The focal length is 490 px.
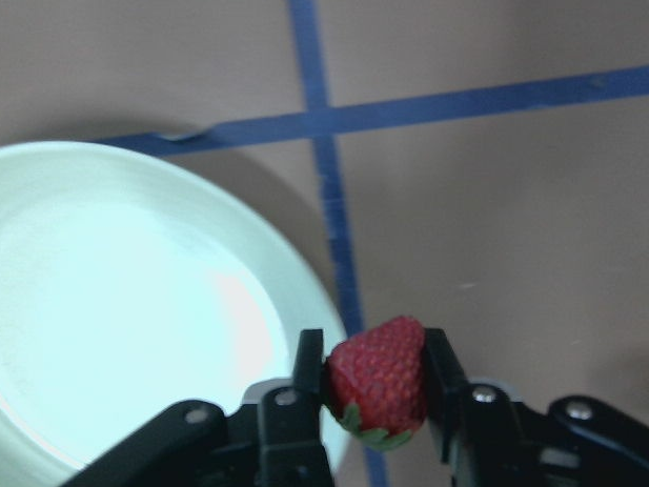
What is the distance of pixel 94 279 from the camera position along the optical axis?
0.711 feet

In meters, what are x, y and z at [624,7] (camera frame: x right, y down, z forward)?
(0.103, -0.081, 0.166)

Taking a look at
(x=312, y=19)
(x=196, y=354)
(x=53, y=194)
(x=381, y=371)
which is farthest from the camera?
(x=196, y=354)

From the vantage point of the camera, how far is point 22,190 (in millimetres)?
200

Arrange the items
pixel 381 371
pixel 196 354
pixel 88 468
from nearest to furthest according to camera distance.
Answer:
pixel 88 468 → pixel 381 371 → pixel 196 354

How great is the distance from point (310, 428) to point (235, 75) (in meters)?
0.137

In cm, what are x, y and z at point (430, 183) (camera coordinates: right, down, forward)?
(4.2, -2.4, 19.3)

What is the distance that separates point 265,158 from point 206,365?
0.098 metres

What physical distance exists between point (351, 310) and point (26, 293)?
0.476ft

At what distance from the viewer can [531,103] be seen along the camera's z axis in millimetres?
179

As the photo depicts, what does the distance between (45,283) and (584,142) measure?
230 millimetres

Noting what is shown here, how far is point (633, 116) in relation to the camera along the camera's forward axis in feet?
0.579

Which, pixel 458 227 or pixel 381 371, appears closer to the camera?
pixel 381 371

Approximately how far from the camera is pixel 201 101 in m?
0.192

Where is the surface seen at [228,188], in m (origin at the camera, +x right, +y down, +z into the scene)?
(-0.039, -0.022, 0.202)

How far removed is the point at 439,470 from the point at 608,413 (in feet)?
0.513

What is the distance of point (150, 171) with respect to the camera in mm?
184

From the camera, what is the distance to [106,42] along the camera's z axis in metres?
0.188

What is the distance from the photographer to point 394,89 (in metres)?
0.183

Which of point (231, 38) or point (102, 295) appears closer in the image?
point (231, 38)

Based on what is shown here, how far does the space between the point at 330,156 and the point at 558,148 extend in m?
0.086

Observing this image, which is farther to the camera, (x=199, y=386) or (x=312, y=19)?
(x=199, y=386)

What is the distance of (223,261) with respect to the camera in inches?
7.94
